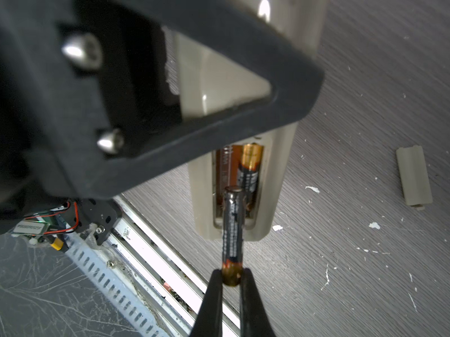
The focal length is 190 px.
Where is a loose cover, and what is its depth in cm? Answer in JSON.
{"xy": [413, 176], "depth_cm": 19.4}
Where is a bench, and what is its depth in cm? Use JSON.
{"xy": [411, 87], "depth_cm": 19.3}
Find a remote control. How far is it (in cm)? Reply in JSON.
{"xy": [278, 180], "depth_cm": 8.9}
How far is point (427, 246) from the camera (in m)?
0.203
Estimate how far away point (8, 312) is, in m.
0.325
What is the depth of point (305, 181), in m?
0.221
